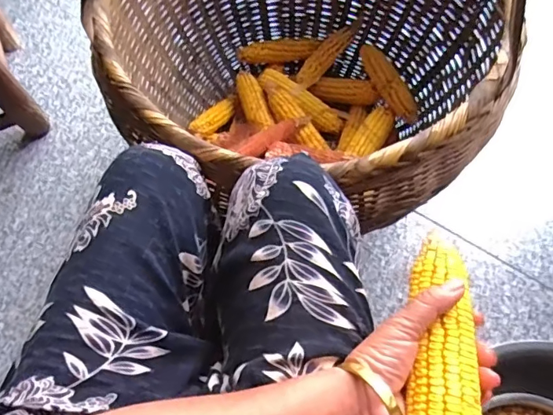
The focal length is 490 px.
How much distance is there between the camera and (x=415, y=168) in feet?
1.637

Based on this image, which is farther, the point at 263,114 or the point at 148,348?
the point at 263,114

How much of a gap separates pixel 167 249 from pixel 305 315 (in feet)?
0.451

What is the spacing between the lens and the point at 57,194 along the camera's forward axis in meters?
0.854

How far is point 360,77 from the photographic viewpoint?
0.893 m

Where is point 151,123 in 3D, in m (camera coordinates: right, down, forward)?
(-0.129, -0.086, 0.496)

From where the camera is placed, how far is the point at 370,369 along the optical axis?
319mm

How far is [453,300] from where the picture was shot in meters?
0.333

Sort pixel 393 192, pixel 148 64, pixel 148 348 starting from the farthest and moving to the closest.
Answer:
pixel 148 64
pixel 393 192
pixel 148 348

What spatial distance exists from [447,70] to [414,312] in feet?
1.787

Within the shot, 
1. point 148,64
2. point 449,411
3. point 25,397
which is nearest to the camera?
point 449,411

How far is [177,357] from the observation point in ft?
1.342

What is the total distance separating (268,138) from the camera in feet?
2.473

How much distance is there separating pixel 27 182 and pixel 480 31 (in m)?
0.777

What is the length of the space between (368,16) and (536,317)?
56.2 centimetres

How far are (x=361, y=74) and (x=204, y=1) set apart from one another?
0.998ft

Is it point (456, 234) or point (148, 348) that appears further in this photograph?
point (456, 234)

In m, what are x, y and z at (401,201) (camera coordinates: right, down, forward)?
(0.135, -0.006, 0.531)

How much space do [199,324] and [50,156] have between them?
0.564 m

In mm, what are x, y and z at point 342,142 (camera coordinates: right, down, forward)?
(111, -109, 819)

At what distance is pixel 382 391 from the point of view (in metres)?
0.305

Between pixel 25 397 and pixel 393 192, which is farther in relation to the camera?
pixel 393 192

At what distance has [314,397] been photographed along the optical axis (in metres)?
0.309
